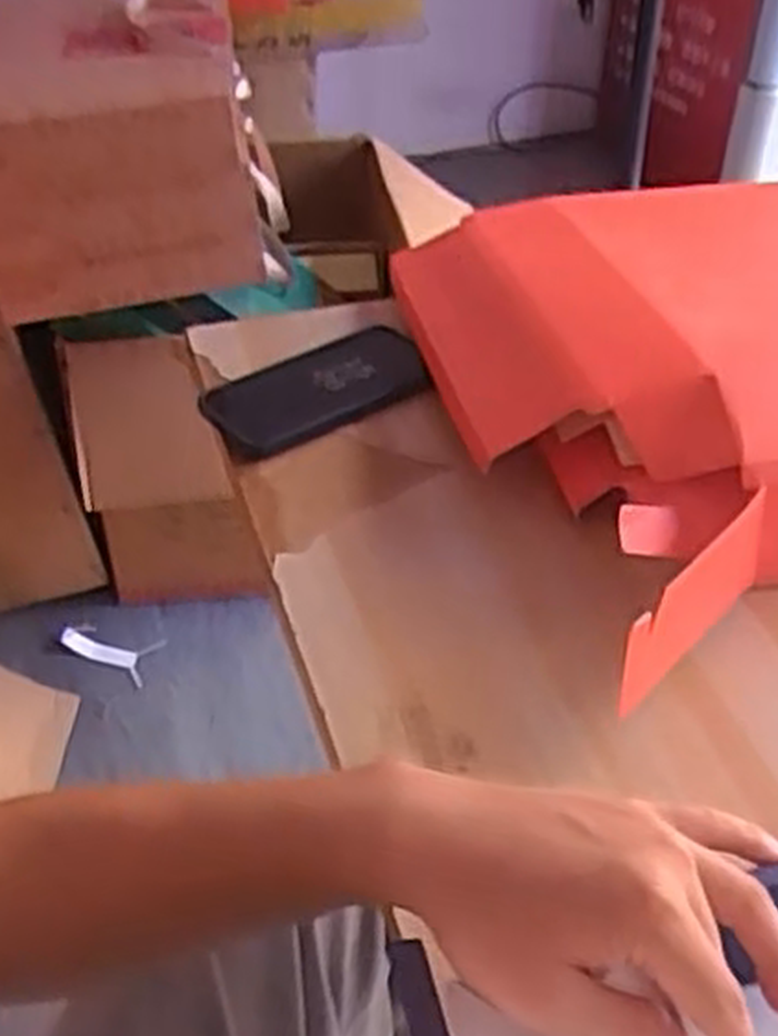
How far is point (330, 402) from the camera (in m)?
0.814
